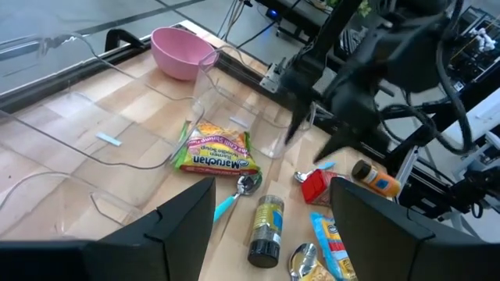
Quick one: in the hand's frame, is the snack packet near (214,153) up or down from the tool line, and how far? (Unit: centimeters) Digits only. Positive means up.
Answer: -11.0
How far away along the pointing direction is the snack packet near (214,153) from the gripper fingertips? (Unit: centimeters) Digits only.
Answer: 30.5
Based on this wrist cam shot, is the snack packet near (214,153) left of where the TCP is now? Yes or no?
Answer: yes
